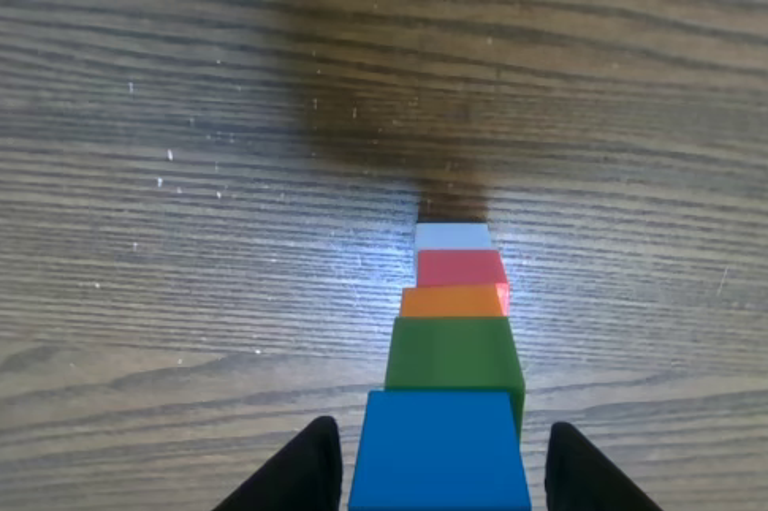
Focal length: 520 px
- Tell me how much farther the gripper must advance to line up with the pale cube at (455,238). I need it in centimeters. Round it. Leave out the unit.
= 9
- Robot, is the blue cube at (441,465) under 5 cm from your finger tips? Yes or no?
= yes
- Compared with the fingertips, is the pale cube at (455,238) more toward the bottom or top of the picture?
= top
